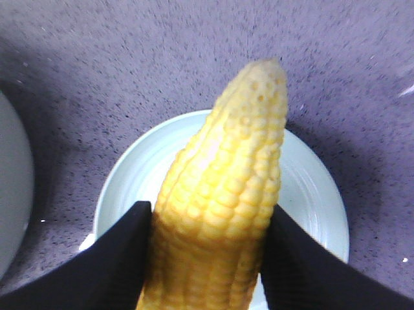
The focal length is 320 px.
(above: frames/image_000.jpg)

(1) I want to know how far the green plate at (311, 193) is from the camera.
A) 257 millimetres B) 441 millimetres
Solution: A)
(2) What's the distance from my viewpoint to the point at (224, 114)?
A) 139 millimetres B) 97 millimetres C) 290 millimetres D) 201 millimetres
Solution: B)
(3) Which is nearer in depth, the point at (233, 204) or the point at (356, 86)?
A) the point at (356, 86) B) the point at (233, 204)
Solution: B)
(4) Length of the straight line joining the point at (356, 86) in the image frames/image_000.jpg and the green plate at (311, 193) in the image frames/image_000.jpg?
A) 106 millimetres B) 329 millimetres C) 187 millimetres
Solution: A)
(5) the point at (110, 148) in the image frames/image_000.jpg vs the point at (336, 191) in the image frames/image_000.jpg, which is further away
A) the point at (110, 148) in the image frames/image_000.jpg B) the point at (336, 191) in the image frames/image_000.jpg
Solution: A)
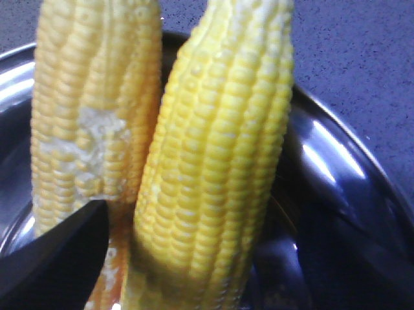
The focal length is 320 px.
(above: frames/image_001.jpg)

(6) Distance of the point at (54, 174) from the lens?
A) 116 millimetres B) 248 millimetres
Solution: A)
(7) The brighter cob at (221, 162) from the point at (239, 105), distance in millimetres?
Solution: 17 millimetres
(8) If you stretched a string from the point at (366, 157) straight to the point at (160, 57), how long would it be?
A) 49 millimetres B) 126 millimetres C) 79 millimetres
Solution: C)
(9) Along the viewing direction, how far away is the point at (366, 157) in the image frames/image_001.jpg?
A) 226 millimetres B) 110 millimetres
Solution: B)
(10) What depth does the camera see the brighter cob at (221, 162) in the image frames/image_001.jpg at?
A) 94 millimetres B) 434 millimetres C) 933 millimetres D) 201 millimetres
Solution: A)
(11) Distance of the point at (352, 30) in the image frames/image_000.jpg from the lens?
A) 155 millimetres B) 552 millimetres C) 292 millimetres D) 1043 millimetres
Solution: C)
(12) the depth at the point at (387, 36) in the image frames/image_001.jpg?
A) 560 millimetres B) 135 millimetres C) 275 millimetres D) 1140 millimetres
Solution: C)
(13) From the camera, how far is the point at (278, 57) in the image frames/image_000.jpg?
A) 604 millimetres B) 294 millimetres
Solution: B)
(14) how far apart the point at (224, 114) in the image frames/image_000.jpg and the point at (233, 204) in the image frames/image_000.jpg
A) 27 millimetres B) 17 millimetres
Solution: A)
